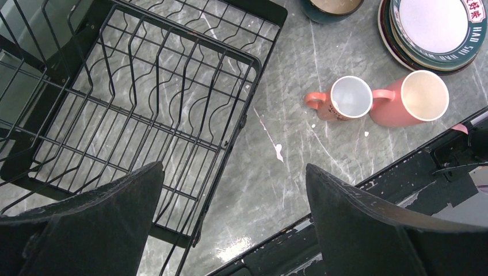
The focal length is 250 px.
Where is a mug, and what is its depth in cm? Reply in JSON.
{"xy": [351, 96], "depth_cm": 42.6}
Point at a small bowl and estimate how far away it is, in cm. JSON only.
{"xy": [326, 11], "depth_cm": 42.2}
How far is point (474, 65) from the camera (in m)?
0.524
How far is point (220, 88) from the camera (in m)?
0.452
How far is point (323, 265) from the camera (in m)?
0.425
